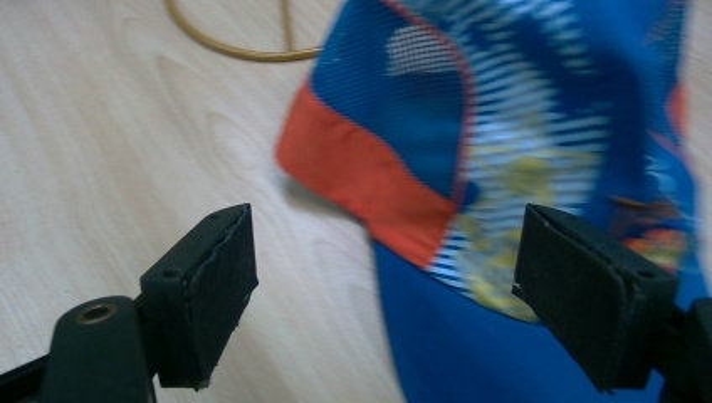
[INFO] camera-to-cap at 538,151 distance (millimetres): 123
[INFO] range to the spot at pixel 287,313 (millimetres): 161
[INFO] the spot at pixel 576,136 depth value (millimetres): 117
[INFO] depth at the spot at pixel 382,26 (millimetres): 133
[INFO] distant one of the spot at pixel 165,207, the spot at pixel 623,301: spot at pixel 165,207
